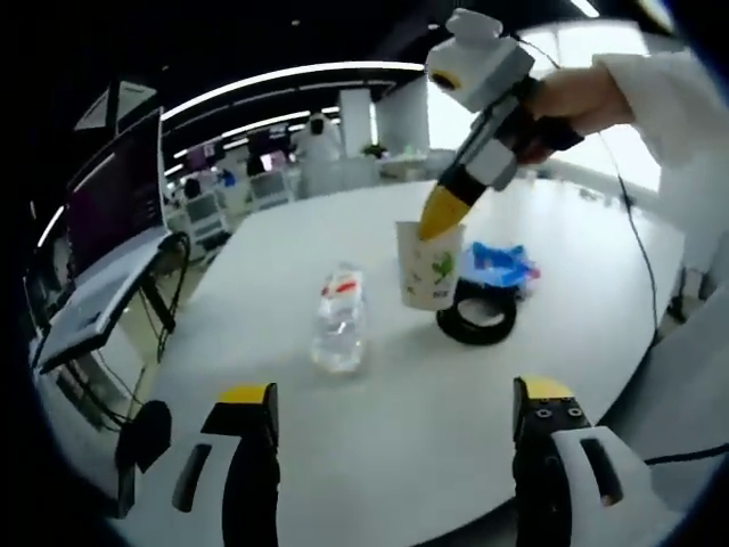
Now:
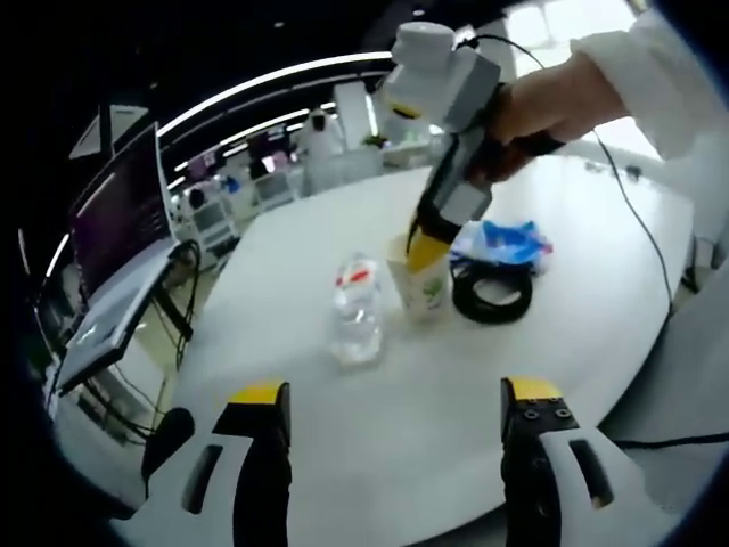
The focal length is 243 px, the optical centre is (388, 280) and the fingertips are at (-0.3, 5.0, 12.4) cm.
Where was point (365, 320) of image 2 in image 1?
[348, 331]
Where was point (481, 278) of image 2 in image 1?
[466, 298]
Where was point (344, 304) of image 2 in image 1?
[329, 313]
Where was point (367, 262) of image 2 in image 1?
[355, 274]
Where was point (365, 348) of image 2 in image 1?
[346, 358]
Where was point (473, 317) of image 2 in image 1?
[456, 337]
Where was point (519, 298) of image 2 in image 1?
[503, 320]
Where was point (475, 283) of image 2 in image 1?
[460, 302]
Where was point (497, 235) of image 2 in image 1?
[485, 256]
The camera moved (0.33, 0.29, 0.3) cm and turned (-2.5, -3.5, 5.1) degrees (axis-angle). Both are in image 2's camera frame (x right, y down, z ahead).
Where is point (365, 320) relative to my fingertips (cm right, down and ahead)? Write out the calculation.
Match in image 1: (348, 331)
Lens distortion: small
Corrected for the turn = (348, 331) rotated by (2.5, 3.5, -5.1) degrees = (367, 322)
Shift in x = 367 - 365 = 2 px, too small to triangulate
Depth by eye ≈ 26.1 cm
Right of the camera = (x - centre x) · depth / focal length = (365 - 388) · 26.1 / 243 = -2.5 cm
Down from the camera = (y - centre y) · depth / focal length = (320 - 280) · 26.1 / 243 = 4.3 cm
Offset = (right, down, depth) - fingertips = (-2.5, 4.3, 26.1) - (-0.3, 5.0, 12.4) = (-2.2, -0.7, 13.7) cm
Is that point where the fingertips would close? no
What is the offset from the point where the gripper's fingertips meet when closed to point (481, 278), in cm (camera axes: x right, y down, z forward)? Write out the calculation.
Match in image 1: (466, 298)
Lens distortion: small
Corrected for the turn = (466, 298) rotated by (2.5, 3.5, -5.1) degrees = (483, 280)
Shift in x = 483 - 481 = 2 px, too small to triangulate
Depth by eye ≈ 30.3 cm
Right of the camera ≈ 12.1 cm
Down from the camera ≈ -0.2 cm
Offset = (right, down, depth) - fingertips = (12.1, -0.2, 30.3) - (-0.3, 5.0, 12.4) = (12.4, -5.2, 17.9) cm
Is that point where the fingertips would close? no
